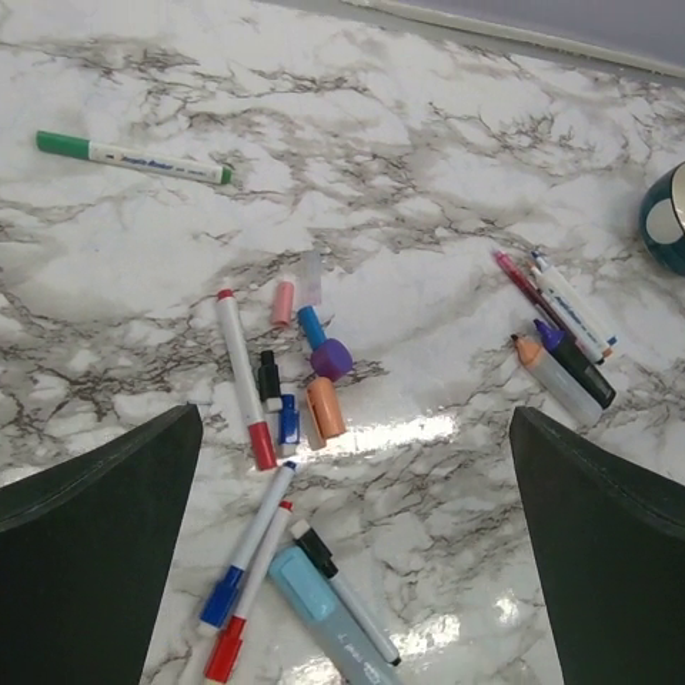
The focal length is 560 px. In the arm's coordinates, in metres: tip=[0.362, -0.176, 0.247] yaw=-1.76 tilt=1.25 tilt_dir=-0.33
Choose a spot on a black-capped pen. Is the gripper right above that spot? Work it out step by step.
Black-capped pen: at (344, 591)
Where the gripper would land: (225, 494)
Offset right in the image ≈ 0.078 m
Offset up in the image ≈ -0.058 m
Image right, in the arm's axes = (cos(yaw), sin(yaw)) = (cos(-1.76), sin(-1.76)) = (-0.188, -0.982)
Image up, in the arm's axes = (-sin(yaw), cos(yaw)) = (0.982, -0.188)
Move = offset right × image right + offset up × image up = 0.078 × (-0.188, -0.982) + (-0.058) × (0.982, -0.188) = (-0.072, -0.066) m
Goal = tip + move = (0.362, -0.176) + (-0.072, -0.066) = (0.290, -0.242) m
Length of the move = √((-0.072)² + (-0.066)²) = 0.098 m
Lined up (within 0.02 m)? 0.098 ≥ 0.02, so no
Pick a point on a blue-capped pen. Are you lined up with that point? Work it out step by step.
Blue-capped pen: at (249, 548)
Where the gripper would land: (225, 494)
Offset right in the image ≈ 0.016 m
Offset up in the image ≈ -0.032 m
Image right, in the arm's axes = (cos(yaw), sin(yaw)) = (cos(-1.76), sin(-1.76)) = (-0.188, -0.982)
Image up, in the arm's axes = (-sin(yaw), cos(yaw)) = (0.982, -0.188)
Move = offset right × image right + offset up × image up = 0.016 × (-0.188, -0.982) + (-0.032) × (0.982, -0.188) = (-0.034, -0.010) m
Goal = tip + move = (0.362, -0.176) + (-0.034, -0.010) = (0.328, -0.186) m
Length of the move = √((-0.034)² + (-0.010)²) = 0.035 m
Lined up (within 0.02 m)? 0.035 ≥ 0.02, so no
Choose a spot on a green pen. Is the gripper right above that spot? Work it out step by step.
Green pen: at (134, 159)
Where the gripper would land: (225, 494)
Offset right in the image ≈ -0.082 m
Offset up in the image ≈ 0.216 m
Image right, in the arm's axes = (cos(yaw), sin(yaw)) = (cos(-1.76), sin(-1.76)) = (-0.188, -0.982)
Image up, in the arm's axes = (-sin(yaw), cos(yaw)) = (0.982, -0.188)
Move = offset right × image right + offset up × image up = -0.082 × (-0.188, -0.982) + 0.216 × (0.982, -0.188) = (0.228, 0.040) m
Goal = tip + move = (0.362, -0.176) + (0.228, 0.040) = (0.590, -0.136) m
Length of the move = √(0.228² + 0.040²) = 0.231 m
Lined up (within 0.02 m)? 0.231 ≥ 0.02, so no
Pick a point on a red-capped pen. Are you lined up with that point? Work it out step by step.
Red-capped pen: at (244, 377)
Where the gripper would land: (225, 494)
Offset right in the image ≈ 0.004 m
Offset up in the image ≈ 0.073 m
Image right, in the arm's axes = (cos(yaw), sin(yaw)) = (cos(-1.76), sin(-1.76)) = (-0.188, -0.982)
Image up, in the arm's axes = (-sin(yaw), cos(yaw)) = (0.982, -0.188)
Move = offset right × image right + offset up × image up = 0.004 × (-0.188, -0.982) + 0.073 × (0.982, -0.188) = (0.071, -0.018) m
Goal = tip + move = (0.362, -0.176) + (0.071, -0.018) = (0.433, -0.194) m
Length of the move = √(0.071² + (-0.018)²) = 0.073 m
Lined up (within 0.02 m)? 0.073 ≥ 0.02, so no
